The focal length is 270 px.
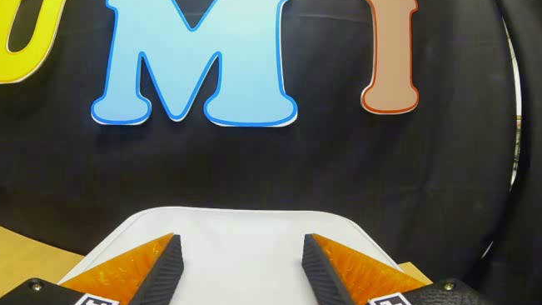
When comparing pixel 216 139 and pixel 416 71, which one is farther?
pixel 416 71

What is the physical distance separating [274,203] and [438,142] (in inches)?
15.30

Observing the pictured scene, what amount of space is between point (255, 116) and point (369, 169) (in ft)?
0.84

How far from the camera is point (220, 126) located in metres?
0.41

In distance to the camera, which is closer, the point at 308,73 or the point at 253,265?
the point at 253,265

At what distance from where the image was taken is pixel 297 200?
1.564 feet

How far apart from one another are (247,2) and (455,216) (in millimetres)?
686

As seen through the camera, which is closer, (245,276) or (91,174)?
(245,276)

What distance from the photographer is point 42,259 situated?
1.289 feet

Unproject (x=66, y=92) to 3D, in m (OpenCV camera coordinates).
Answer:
(-0.372, -0.116, 0.364)

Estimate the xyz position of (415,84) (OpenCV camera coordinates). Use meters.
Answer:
(0.297, -0.147, 0.464)

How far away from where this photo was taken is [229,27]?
37.0cm

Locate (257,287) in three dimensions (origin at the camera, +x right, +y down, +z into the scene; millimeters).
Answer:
(-6, 98, 149)

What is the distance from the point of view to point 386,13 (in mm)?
408

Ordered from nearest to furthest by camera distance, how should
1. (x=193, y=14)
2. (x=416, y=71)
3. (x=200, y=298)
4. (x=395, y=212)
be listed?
(x=200, y=298), (x=193, y=14), (x=416, y=71), (x=395, y=212)

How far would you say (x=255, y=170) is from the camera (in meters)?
0.44

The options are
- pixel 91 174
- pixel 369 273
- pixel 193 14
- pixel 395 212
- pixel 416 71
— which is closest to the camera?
pixel 369 273

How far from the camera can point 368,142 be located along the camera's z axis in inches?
18.72

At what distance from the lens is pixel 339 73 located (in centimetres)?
42.2

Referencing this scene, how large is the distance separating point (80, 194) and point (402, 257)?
0.75 metres

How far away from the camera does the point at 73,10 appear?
32.9cm

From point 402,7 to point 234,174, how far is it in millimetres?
496

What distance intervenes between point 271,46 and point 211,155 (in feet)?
0.73
